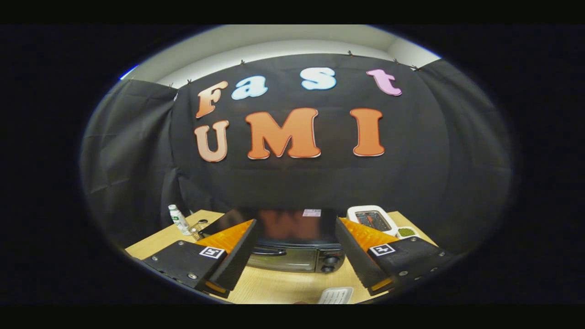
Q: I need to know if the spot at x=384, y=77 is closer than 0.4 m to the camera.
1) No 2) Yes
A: 1)
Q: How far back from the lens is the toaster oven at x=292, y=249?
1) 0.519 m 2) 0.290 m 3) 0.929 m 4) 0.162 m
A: 2)
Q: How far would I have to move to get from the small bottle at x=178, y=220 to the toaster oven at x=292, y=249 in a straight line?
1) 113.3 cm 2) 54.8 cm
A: 2)
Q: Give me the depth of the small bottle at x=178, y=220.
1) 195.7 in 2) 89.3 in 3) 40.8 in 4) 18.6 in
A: 4)
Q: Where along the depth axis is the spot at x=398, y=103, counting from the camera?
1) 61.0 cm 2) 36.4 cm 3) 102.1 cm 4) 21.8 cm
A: 1)
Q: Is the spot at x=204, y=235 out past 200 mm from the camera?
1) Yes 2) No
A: 1)
